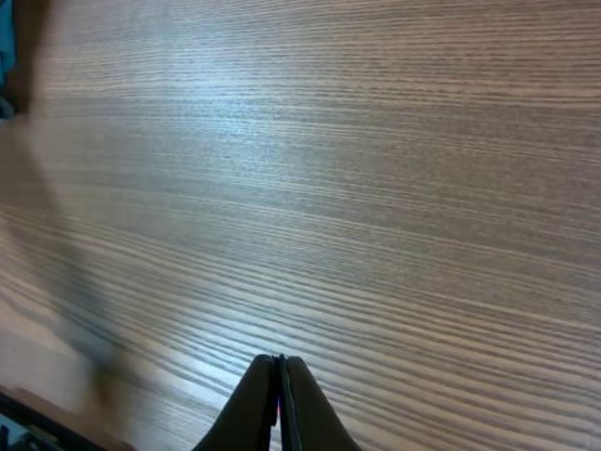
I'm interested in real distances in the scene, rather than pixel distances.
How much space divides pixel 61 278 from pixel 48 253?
0.03 m

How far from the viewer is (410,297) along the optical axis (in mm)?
272

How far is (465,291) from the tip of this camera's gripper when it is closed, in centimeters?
19.6

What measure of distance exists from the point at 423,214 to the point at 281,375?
0.652 ft

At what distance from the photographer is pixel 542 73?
0.765 feet

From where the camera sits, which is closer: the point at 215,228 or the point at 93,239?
the point at 215,228

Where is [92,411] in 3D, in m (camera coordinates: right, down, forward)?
(-0.216, 0.193, 0.406)

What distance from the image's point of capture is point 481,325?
10.11 inches

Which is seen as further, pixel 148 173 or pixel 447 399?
pixel 148 173

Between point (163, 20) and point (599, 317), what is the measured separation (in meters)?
0.37

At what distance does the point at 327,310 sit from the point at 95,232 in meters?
0.24

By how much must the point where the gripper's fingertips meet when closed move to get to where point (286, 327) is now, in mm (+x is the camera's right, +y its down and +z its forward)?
(-6, 43, 215)

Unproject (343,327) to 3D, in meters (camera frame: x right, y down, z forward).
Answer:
(0.030, 0.073, 0.292)

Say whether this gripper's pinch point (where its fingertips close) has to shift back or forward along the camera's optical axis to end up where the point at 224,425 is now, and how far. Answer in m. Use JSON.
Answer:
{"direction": "back", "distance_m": 0.035}

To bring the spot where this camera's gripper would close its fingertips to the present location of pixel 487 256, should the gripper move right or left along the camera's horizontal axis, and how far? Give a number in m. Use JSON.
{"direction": "right", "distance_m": 0.119}

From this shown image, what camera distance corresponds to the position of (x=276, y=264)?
0.31 m

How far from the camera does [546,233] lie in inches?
9.42

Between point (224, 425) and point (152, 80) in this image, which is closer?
point (224, 425)

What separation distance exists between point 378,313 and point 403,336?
0.02 meters

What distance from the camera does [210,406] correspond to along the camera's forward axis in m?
0.34

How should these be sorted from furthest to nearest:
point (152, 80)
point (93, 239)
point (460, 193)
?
point (93, 239), point (152, 80), point (460, 193)

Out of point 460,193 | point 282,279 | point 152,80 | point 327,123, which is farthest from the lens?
point 152,80

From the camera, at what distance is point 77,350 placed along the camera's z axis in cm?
40.8

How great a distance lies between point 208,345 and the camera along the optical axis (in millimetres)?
340

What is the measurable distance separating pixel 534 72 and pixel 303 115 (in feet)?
0.46

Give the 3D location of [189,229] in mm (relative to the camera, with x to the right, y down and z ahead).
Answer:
(-94, 4, 338)

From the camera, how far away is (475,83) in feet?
0.81
